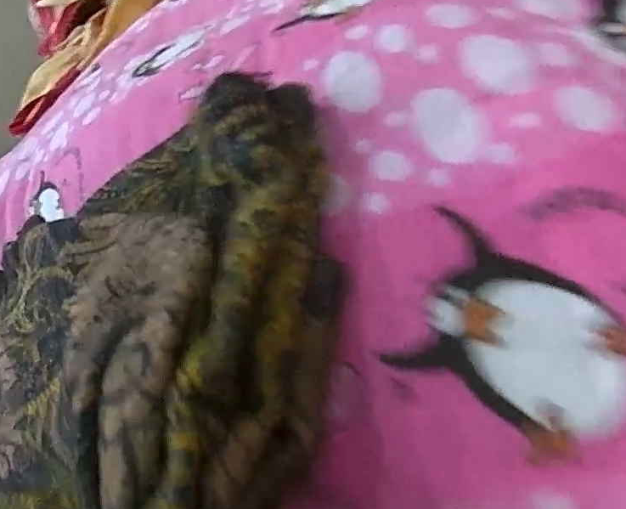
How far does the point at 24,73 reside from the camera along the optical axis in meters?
1.27

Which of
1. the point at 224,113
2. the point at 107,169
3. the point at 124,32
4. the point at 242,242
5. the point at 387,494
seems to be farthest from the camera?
the point at 124,32

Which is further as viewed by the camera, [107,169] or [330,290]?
[107,169]

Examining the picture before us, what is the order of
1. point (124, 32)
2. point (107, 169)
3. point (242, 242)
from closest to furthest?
point (242, 242), point (107, 169), point (124, 32)

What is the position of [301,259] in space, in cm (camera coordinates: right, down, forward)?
(-0.3, 0.1, 12.5)

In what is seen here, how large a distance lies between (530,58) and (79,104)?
0.26 m

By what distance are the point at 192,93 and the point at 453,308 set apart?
0.501 feet

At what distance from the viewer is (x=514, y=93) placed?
0.12 metres

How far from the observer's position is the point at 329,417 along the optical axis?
4.43 inches

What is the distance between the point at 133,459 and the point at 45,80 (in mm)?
510

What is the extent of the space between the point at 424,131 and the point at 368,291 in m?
0.05

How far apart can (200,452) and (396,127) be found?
0.10 meters

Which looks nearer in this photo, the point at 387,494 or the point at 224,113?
the point at 387,494

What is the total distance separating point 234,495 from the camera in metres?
0.09

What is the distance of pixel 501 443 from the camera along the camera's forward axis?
0.09m

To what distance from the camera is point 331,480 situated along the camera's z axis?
0.345 ft

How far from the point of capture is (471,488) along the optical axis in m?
0.09

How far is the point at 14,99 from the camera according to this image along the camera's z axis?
52.22 inches

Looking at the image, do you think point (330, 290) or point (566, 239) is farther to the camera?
point (330, 290)

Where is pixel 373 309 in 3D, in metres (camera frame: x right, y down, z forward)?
(0.014, 0.012, 0.120)

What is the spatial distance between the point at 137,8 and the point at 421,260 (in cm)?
39.1

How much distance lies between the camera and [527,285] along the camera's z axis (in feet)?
0.34

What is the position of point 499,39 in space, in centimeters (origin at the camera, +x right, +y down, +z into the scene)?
(5.6, -6.3, 13.3)
